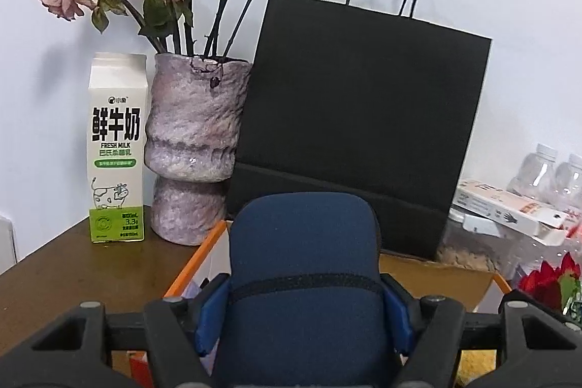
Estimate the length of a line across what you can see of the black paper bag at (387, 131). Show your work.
Physical size ≈ 24.7 cm
Endpoints: (246, 99), (465, 149)
Size in pixels = √((465 - 246)² + (149 - 99)²) = 225 px
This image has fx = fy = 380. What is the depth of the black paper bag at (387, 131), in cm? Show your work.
Depth = focal length × physical size / size in pixels = 380 × 24.7 / 225 = 41.7 cm
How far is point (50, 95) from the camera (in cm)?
56.3
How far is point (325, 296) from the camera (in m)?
0.122
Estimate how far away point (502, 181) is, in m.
0.504
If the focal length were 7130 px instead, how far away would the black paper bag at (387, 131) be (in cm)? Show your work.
Depth = focal length × physical size / size in pixels = 7130 × 24.7 / 225 = 782.7 cm
